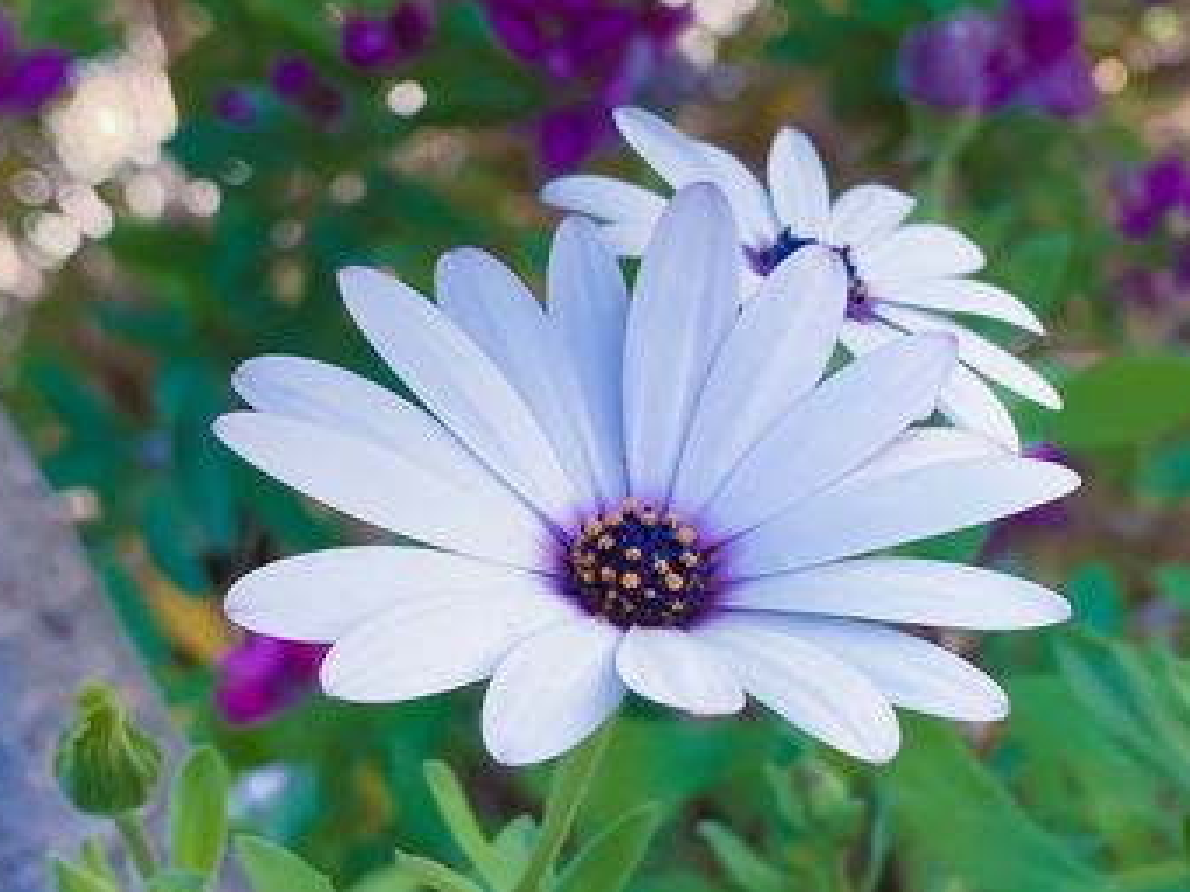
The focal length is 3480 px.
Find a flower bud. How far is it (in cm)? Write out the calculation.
Location: (106, 757)
Endpoints: (89, 683), (120, 813)
Size in the image = √((120 − 89)² + (813 − 683)²) = 134 px
True size ≈ 1.0 cm
Depth = focal length × true size ÷ size in the image = 3480 × 1.0 ÷ 134 = 26.0 cm
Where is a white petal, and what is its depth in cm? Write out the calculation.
Location: (897, 512)
Endpoints: (722, 557), (1076, 473)
Size in the image = √((1076 − 722)² + (557 − 473)²) = 364 px
True size ≈ 2.7 cm
Depth = focal length × true size ÷ size in the image = 3480 × 2.7 ÷ 364 = 25.8 cm
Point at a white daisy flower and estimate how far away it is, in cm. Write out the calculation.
Location: (638, 501)
Endpoints: (218, 432), (1072, 487)
Size in the image = √((1072 − 218)² + (487 − 432)²) = 856 px
True size ≈ 6.4 cm
Depth = focal length × true size ÷ size in the image = 3480 × 6.4 ÷ 856 = 26.0 cm
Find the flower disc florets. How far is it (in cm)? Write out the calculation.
Location: (638, 568)
Endpoints: (568, 547), (708, 589)
Size in the image = √((708 − 568)² + (589 − 547)²) = 146 px
True size ≈ 1.1 cm
Depth = focal length × true size ÷ size in the image = 3480 × 1.1 ÷ 146 = 26.2 cm
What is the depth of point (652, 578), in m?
0.260
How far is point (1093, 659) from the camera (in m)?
0.363
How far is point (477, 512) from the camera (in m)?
0.259
